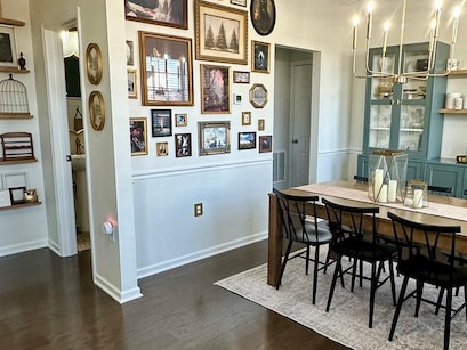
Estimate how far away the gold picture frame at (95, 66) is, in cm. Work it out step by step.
Opposite edges: (94, 43), (94, 85)
Physical size ≈ 31.5 cm
Size in the image = 85 − 43 = 42 px
Focal length ≈ 400 px
Distance from the camera = focal length × physical size / size in the image = 400 × 31.5 / 42 = 300.0 cm
